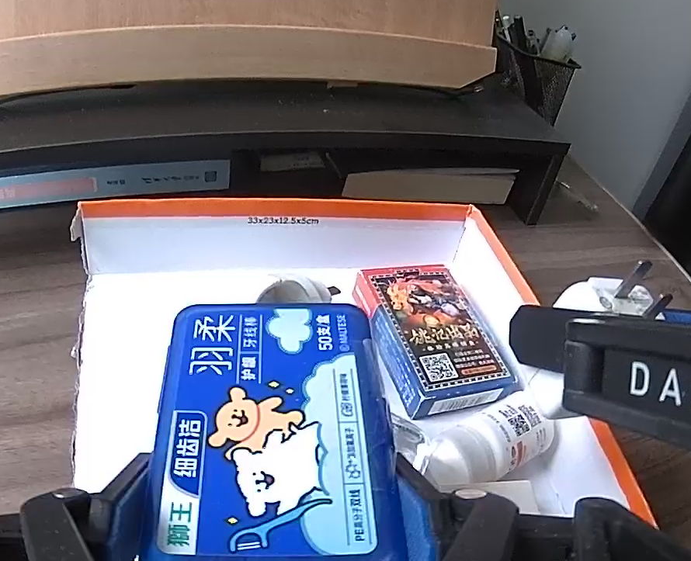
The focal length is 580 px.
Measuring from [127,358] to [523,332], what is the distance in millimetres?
192

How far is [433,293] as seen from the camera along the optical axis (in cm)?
31.9

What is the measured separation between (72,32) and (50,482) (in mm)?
249

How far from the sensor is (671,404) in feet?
0.275

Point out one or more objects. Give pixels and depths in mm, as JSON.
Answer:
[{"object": "blue floss-pick case", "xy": [274, 448], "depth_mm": 127}, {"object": "card pack", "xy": [437, 340], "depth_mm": 292}, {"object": "white-lined orange box", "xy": [274, 243], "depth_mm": 323}, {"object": "small white bottle", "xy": [491, 437], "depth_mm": 237}]

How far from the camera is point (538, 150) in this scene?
39.5cm

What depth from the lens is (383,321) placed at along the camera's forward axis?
296mm

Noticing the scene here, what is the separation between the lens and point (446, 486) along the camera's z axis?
226 millimetres

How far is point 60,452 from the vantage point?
0.729 ft

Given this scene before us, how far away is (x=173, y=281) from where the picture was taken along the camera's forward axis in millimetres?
312

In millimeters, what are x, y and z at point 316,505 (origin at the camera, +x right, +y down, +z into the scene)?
(-6, 48, 118)

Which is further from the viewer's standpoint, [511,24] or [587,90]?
[587,90]

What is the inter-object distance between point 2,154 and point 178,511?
23.9 cm

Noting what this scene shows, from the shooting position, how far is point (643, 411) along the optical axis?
0.295 ft

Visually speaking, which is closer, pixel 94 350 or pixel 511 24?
pixel 94 350

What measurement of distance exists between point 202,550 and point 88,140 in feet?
0.796

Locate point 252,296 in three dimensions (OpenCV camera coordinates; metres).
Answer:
(-0.051, 0.009, 0.315)

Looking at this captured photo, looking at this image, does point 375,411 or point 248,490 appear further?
point 375,411
